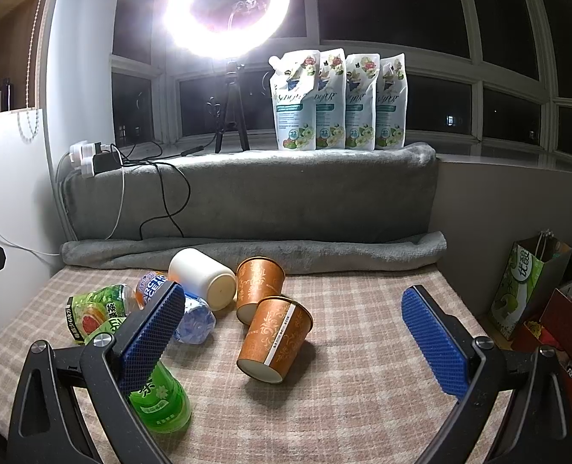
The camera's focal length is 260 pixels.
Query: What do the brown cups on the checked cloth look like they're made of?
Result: They look like they are made of paper.
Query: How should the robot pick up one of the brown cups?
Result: Gently, without crushing its sides
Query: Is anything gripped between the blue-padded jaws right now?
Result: No, nothing
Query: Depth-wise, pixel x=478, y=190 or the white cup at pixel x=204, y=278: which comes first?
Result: The white cup at pixel x=204, y=278 is closer.
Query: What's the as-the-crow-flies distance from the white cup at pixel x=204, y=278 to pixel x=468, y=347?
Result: Close to 33.3 cm.
